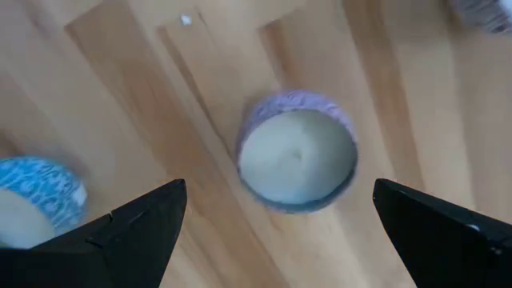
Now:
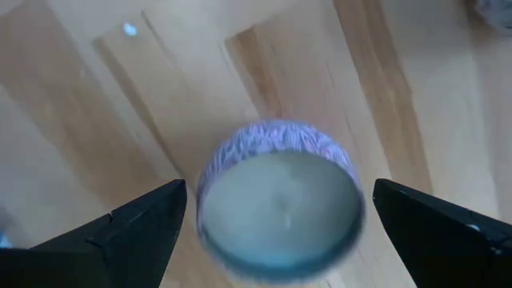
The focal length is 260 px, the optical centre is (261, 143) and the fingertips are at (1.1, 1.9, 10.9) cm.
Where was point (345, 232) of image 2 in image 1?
[344, 178]
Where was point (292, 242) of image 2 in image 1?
[303, 184]
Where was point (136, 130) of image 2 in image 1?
[186, 98]
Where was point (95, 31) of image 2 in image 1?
[159, 21]
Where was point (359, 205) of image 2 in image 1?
[355, 155]
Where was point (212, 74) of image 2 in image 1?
[246, 55]
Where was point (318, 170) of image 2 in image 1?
[325, 126]
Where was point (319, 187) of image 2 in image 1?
[325, 138]
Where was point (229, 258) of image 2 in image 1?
[258, 195]
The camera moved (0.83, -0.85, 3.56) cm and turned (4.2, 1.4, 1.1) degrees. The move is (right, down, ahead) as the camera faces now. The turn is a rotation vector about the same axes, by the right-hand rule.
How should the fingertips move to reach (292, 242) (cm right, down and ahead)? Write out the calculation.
In image 1: (303, 184)
Lens distortion: small
With the camera's turn undone = (303, 184) rotated by (-4.2, -1.4, -1.1) degrees = (298, 203)
Parallax in y = 203 - 242 = -39 px
Pixels from centre = 203 - 143 = 60 px
Depth = (focal length · move down - pixels from centre · move ahead) / parallax = (260 · (-0.85) - 60 · 3.56) / (-39) = (-221 - 213.6) / (-39) = -434.6 / (-39) = 11.1 cm
Right of the camera = (x - centre x) · depth / focal length = (292 - 261) · 11.1 / 260 = 1.3 cm
Down from the camera = (y - centre y) · depth / focal length = (242 - 143) · 11.1 / 260 = 4.2 cm
From the fingertips = (right, down, depth) - fingertips = (1.3, 4.2, 11.1) - (1.1, 1.9, 10.9) = (0.2, 2.3, 0.2) cm
If I closed now, would that point be between the fingertips? no
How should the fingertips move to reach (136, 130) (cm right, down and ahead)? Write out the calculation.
In image 1: (186, 98)
Lens distortion: small
With the camera's turn undone = (186, 98) rotated by (-4.2, -1.4, -1.1) degrees = (179, 119)
Parallax in x = 179 - 136 = 43 px
Pixels from centre = 179 - 261 = -82 px
Depth = (focal length · move right - pixels from centre · move ahead) / parallax = (260 · 0.83 - (-82) · 3.56) / 43 = (215.8 - (-291.92)) / 43 = 507.72 / 43 = 11.8 cm
Right of the camera = (x - centre x) · depth / focal length = (136 - 261) · 11.8 / 260 = -5.7 cm
Down from the camera = (y - centre y) · depth / focal length = (130 - 143) · 11.8 / 260 = -0.6 cm
From the fingertips = (right, down, depth) - fingertips = (-5.7, -0.6, 11.8) - (1.1, 1.9, 10.9) = (-6.8, -2.5, 0.9) cm
If I closed now, would that point be between the fingertips? no
